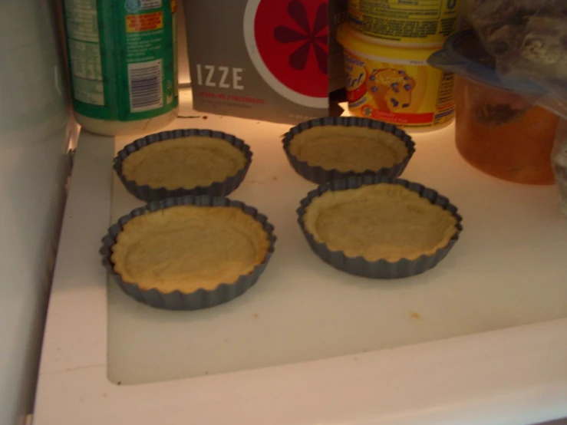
distance from camera to the tart pan with dough @ column 188, row 251	615 mm
the tart pan with dough @ column 188, row 251 end-to-end length	120 mm
the yellow container @ column 395, row 84 actual length	120 mm
